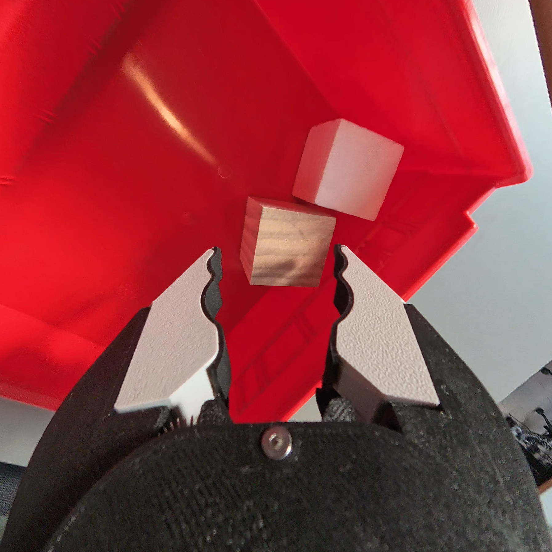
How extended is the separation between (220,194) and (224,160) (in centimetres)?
2.4

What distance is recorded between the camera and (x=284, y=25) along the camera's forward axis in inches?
5.71

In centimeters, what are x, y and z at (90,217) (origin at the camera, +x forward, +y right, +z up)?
(17.2, -12.6, 4.0)

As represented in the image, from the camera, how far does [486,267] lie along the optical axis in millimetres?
283

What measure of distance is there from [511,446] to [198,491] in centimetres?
6.4

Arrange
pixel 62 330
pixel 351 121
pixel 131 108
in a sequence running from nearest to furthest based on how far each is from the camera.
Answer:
pixel 131 108, pixel 351 121, pixel 62 330

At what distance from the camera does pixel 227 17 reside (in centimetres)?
14.6

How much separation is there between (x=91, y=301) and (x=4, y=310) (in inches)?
2.02

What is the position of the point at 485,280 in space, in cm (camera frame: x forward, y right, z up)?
(29.2, 25.1, -0.5)

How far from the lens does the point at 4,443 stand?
229 mm

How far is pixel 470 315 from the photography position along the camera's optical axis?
0.311 meters

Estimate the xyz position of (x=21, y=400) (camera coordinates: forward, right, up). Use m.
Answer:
(0.158, -0.156, -0.076)

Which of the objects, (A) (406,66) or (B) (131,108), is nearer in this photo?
(A) (406,66)

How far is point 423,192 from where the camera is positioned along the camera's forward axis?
0.524ft

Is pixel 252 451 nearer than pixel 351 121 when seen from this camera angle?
Yes

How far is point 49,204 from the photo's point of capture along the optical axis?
6.43 inches

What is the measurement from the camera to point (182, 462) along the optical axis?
1.92 inches

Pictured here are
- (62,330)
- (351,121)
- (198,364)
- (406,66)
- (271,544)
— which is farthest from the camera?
(62,330)

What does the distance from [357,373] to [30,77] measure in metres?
0.191

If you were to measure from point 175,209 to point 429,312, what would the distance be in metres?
0.293

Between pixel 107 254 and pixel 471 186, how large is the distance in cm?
24.1

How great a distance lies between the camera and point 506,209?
255 mm

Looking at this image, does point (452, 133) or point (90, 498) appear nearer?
point (90, 498)
